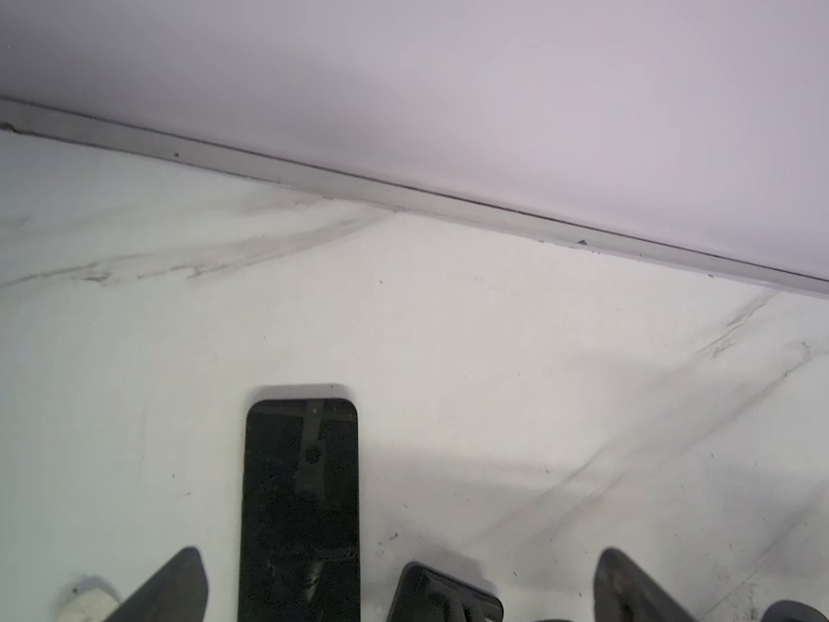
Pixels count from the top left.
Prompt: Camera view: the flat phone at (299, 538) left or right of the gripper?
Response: left

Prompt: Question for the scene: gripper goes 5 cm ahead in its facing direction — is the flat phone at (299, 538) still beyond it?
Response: yes

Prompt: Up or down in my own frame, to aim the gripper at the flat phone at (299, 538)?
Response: down

